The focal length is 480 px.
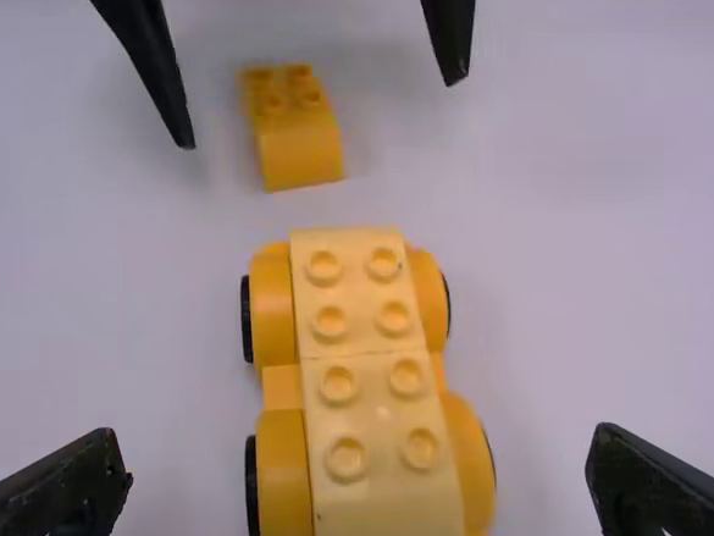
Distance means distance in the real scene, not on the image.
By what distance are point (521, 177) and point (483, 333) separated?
0.270 feet

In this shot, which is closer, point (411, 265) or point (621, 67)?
point (411, 265)

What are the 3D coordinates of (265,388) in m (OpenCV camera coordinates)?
(-0.024, 0.032, 0.127)

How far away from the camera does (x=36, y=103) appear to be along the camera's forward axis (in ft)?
0.668

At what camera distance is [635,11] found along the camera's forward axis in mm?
308

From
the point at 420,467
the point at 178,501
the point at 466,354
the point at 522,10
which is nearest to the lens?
the point at 420,467

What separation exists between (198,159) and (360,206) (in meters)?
0.070

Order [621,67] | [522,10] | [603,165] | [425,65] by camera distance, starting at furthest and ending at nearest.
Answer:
[522,10]
[621,67]
[425,65]
[603,165]

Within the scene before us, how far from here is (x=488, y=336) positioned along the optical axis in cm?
16.8

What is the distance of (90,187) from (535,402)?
0.589 feet

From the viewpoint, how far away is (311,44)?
0.247 meters

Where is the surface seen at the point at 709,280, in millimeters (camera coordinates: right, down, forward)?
(143, 5, 194)

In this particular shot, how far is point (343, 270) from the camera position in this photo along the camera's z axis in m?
0.128

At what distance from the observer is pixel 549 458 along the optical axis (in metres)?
0.147

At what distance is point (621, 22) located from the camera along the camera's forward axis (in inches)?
11.75

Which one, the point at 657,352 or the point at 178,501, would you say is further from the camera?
the point at 657,352

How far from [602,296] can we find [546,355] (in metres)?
0.038

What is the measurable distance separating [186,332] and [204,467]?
1.70 inches

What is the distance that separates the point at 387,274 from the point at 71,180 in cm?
13.7

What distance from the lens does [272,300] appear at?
0.414 ft

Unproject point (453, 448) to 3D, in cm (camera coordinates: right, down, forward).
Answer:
(2.2, 4.2, 11.0)

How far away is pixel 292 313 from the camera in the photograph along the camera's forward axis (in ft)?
0.411
